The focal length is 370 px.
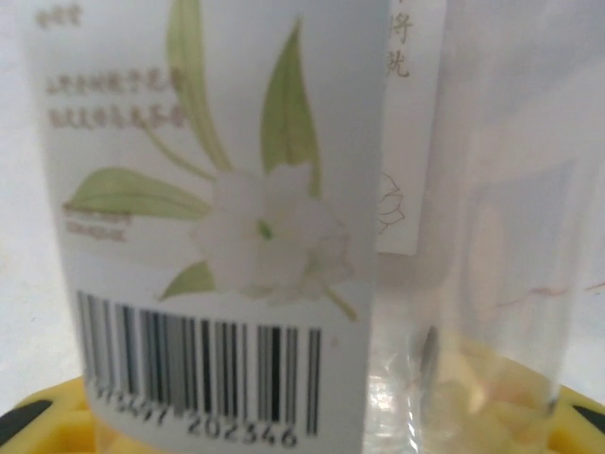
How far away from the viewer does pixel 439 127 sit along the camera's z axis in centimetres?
8.5

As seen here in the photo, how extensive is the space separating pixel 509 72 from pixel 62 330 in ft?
0.435

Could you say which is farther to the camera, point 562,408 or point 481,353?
point 481,353

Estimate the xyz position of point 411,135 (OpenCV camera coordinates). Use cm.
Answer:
(2.6, -2.1, 8.6)

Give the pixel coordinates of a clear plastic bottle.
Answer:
(227,189)

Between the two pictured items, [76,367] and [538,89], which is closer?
[538,89]

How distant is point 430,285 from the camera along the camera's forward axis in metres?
0.094

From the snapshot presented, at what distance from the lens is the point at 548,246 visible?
0.296 ft

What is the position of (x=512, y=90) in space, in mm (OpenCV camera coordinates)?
(48, -31, 83)

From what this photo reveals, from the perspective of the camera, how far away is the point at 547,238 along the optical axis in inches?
3.53

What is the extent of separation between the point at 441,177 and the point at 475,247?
0.78 inches

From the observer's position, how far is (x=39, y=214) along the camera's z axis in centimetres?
9.7

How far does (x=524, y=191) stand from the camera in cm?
8.8

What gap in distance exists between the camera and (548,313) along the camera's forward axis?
0.094 m

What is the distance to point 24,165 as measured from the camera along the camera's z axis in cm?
9.4

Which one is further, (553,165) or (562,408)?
(553,165)

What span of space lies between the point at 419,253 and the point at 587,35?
0.059m

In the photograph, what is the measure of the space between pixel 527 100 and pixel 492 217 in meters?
0.027
